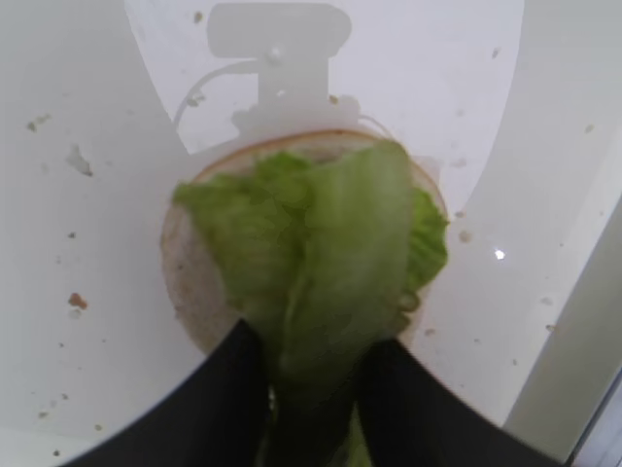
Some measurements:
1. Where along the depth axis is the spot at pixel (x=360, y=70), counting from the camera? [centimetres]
13.5 centimetres.
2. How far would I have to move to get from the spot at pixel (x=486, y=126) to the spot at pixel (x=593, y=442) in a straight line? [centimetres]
My estimate is 11.1 centimetres.
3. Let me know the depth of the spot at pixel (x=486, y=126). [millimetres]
Around 143 millimetres.
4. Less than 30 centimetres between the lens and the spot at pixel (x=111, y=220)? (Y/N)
Y.
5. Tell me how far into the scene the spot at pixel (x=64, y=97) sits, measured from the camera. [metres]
Approximately 0.134 metres.
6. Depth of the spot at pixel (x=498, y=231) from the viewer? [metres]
I'd say 0.155 metres.
